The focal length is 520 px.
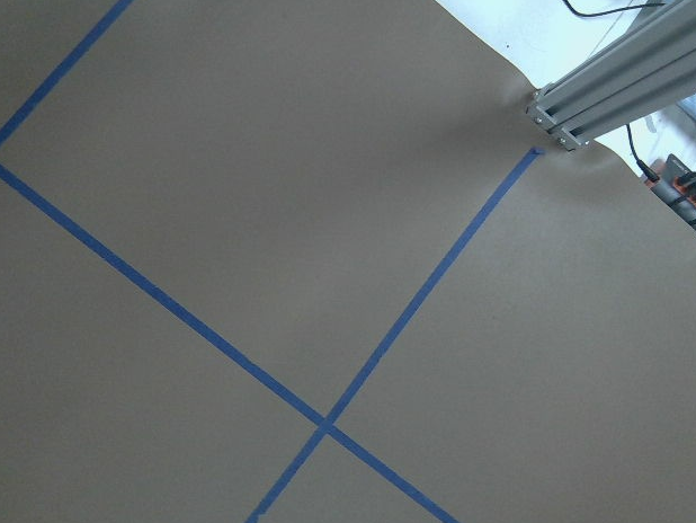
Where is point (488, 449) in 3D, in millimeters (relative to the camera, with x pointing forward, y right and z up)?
(523, 140, -188)

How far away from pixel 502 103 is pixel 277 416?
0.385 meters

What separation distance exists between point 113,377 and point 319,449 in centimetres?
20.2

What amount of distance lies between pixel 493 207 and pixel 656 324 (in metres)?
0.216

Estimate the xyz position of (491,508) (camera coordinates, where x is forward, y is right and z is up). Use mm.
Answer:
(521, 143, -247)

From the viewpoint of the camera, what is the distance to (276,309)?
0.502 meters

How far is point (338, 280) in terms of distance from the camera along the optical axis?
1.675 ft

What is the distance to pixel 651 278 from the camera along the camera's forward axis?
55.3 cm

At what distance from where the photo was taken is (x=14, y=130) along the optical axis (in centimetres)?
47.7

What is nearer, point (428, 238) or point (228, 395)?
point (228, 395)

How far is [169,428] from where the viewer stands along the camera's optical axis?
483 millimetres

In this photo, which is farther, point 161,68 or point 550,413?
point 550,413

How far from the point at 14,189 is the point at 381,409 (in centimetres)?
39.7

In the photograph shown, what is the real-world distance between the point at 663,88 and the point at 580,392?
0.995 ft

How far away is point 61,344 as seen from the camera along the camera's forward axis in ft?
1.555

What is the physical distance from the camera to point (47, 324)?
0.473m

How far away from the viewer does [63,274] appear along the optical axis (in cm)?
47.7

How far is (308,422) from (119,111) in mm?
342

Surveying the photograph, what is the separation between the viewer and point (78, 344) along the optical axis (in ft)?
1.562

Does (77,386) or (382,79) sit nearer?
(77,386)

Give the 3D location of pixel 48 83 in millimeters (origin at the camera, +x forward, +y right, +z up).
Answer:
(483, -276, 164)
